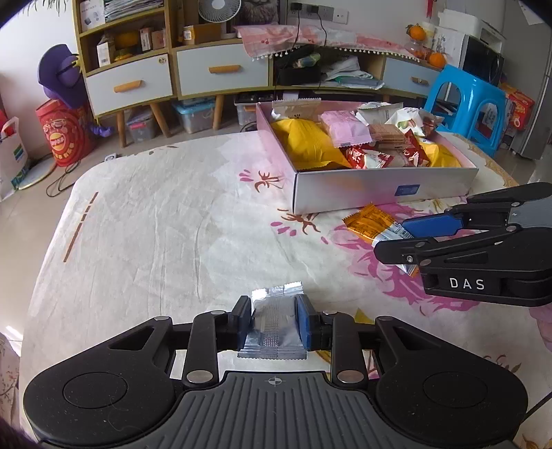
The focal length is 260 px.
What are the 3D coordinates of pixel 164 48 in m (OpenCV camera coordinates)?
(-0.466, -0.791, 0.773)

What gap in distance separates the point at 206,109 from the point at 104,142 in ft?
1.903

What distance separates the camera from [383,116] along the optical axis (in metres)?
0.326

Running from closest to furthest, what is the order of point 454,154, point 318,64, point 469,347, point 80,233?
point 469,347 → point 80,233 → point 454,154 → point 318,64

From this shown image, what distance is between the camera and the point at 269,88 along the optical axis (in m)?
0.954

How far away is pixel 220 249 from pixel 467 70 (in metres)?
1.627

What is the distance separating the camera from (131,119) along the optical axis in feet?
3.067

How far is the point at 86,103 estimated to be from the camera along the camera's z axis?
2.808 ft

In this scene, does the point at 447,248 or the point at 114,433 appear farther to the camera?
the point at 447,248

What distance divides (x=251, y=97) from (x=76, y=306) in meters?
1.059

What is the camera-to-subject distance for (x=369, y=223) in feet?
0.740

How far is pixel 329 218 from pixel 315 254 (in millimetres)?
46

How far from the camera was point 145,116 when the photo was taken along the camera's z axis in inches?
36.85

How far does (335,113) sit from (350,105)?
11.8cm

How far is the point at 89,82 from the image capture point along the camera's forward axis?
68.3 cm

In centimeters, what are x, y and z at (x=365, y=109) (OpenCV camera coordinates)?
(12.7, -18.5, 31.9)

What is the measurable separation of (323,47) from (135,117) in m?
0.883

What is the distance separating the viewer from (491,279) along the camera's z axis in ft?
0.273

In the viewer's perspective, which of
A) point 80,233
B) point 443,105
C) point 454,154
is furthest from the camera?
point 443,105

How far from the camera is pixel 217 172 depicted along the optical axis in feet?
0.957

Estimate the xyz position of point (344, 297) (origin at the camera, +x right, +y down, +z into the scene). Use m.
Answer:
(0.051, 0.044, 0.188)

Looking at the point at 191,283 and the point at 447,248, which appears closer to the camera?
the point at 447,248

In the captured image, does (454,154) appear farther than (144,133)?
No
